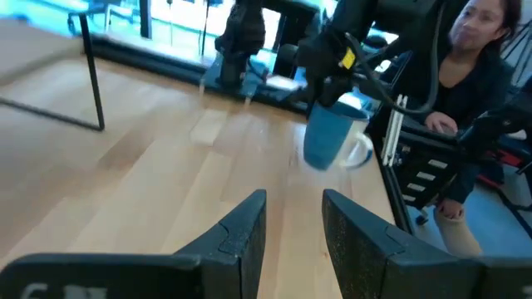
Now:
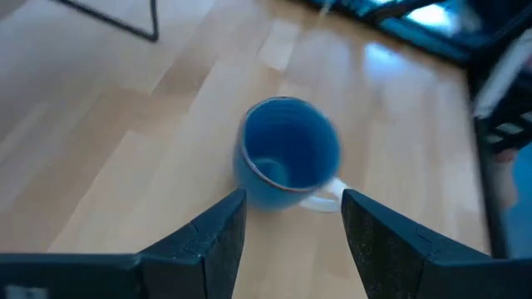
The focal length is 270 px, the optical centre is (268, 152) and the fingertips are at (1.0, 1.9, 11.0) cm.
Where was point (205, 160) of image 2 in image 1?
[134, 216]
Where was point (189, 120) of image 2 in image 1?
[123, 185]
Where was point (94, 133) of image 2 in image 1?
[30, 201]
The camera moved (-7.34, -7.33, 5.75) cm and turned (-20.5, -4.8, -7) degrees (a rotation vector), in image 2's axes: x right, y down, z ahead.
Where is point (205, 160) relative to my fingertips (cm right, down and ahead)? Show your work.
Match in image 1: (134, 216)
Lens distortion: small
Corrected for the turn = (134, 216) rotated by (20.5, 4.8, 7) degrees = (162, 103)
Parallax in y = 103 − 160 = -57 px
Pixels from centre = 103 − 152 = -49 px
Depth = (focal length × move down − pixels from centre × move ahead) ÷ parallax = (270 × (-7.33) − (-49) × 5.75) ÷ (-57) = (-1979.1 − (-281.75)) ÷ (-57) = -1697.35 ÷ (-57) = 29.8 cm
Right of the camera = (x − centre x) × depth ÷ focal length = (205 − 268) × 29.8 ÷ 270 = -7.0 cm
Down from the camera = (y − centre y) × depth ÷ focal length = (160 − 152) × 29.8 ÷ 270 = 0.9 cm
From the fingertips = (right, down, depth) − fingertips = (-7.0, 0.9, 29.8) − (1.0, 1.9, 11.0) = (-8.0, -1.0, 18.8) cm
If I closed now, would that point be between the fingertips? no
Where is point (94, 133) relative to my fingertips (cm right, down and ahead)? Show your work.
Match in image 1: (30, 201)
Lens distortion: small
Corrected for the turn = (30, 201) rotated by (20.5, 4.8, 7) degrees = (66, 77)
Parallax in y = 77 − 133 = -56 px
Pixels from centre = 77 − 152 = -75 px
Depth = (focal length × move down − pixels from centre × move ahead) ÷ parallax = (270 × (-7.33) − (-75) × 5.75) ÷ (-56) = (-1979.1 − (-431.25)) ÷ (-56) = -1547.85 ÷ (-56) = 27.6 cm
Right of the camera ≈ -18.0 cm
Down from the camera ≈ -2.0 cm
From the fingertips = (right, down, depth) − fingertips = (-18.0, -2.0, 27.6) − (1.0, 1.9, 11.0) = (-19.0, -3.9, 16.6) cm
If I closed now, would that point be between the fingertips? no
